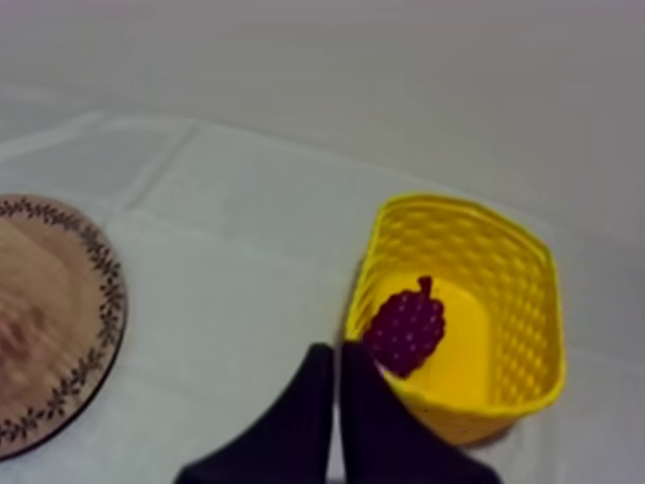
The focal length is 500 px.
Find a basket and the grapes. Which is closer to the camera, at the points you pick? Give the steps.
Basket: at (457, 206), depth ≈ 47.0 cm
Grapes: at (406, 328), depth ≈ 42.4 cm
Compare the depths: 42.4 < 47.0
Closer: grapes
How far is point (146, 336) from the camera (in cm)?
40.9
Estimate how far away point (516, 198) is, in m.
0.65
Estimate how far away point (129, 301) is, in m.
0.43
